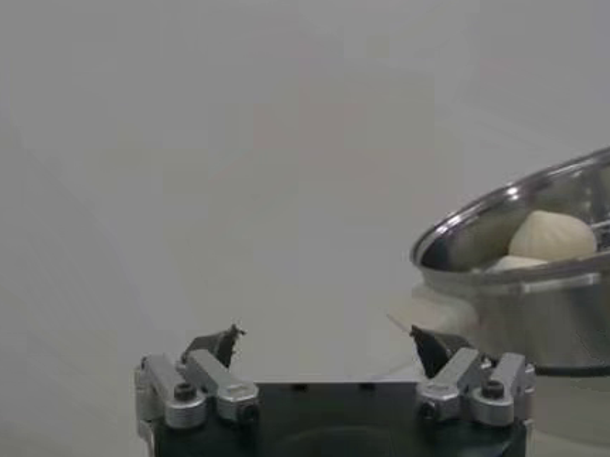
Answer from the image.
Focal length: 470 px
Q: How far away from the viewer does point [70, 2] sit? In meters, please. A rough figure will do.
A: Estimated at 0.56 m.
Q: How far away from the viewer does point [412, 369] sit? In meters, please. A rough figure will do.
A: Estimated at 0.69 m.
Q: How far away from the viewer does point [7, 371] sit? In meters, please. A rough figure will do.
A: Estimated at 0.61 m.
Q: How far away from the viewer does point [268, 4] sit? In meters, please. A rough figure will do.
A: Estimated at 0.59 m.
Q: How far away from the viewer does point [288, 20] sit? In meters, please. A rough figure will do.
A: Estimated at 0.60 m.
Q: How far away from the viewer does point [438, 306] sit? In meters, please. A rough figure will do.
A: Estimated at 0.34 m.
